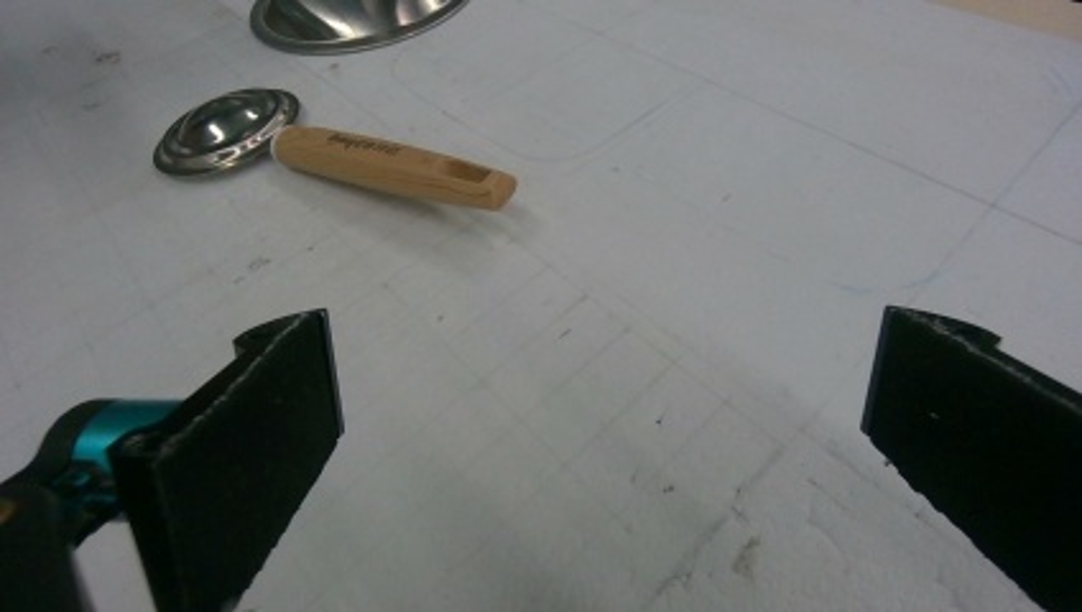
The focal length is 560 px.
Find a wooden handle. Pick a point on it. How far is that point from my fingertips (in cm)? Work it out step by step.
Where the fingertips would meet: pixel (584, 337), depth ≈ 11.2 cm
Wooden handle: pixel (371, 161), depth ≈ 21.5 cm
Ahead = object depth - fingertip depth = 21.5 - 11.2 = 10.3 cm
Right of the fingertips ≈ -7.5 cm
Down from the fingertips ≈ -6.2 cm
Distance = sqrt(ahead^2 + right^2 + down^2) = sqrt(10.3^2 + (-7.5)^2 + (-6.2)^2) = 14.2 cm
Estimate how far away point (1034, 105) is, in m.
0.231
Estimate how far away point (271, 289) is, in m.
0.210
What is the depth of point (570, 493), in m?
0.153
